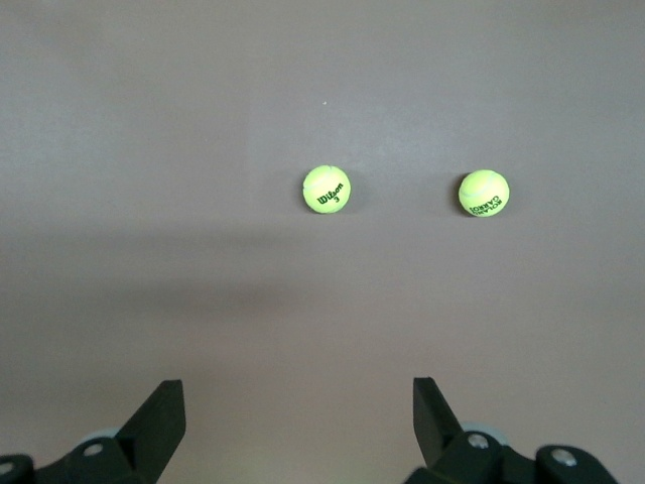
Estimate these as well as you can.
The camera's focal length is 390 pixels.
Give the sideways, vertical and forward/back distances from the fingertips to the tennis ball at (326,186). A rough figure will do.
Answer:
right by 2 centimetres, up by 9 centimetres, forward by 39 centimetres
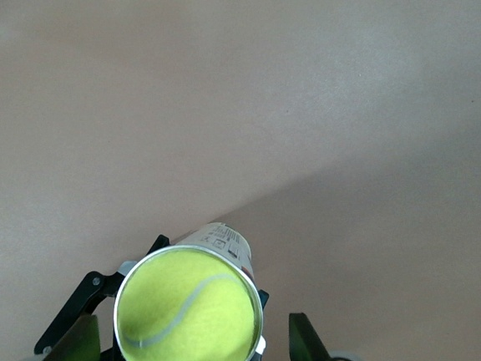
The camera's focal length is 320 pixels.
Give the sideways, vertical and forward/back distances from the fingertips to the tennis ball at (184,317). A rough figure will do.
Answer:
left by 0 centimetres, up by 1 centimetre, back by 1 centimetre
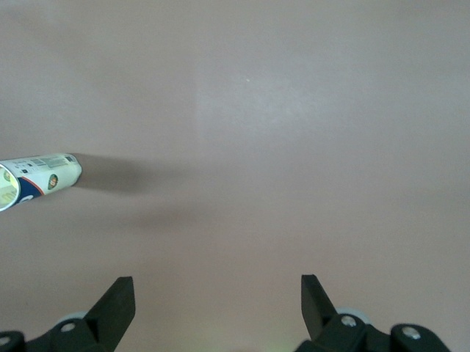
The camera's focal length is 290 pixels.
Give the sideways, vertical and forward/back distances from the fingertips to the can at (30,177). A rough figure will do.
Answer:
left by 31 centimetres, up by 3 centimetres, forward by 28 centimetres
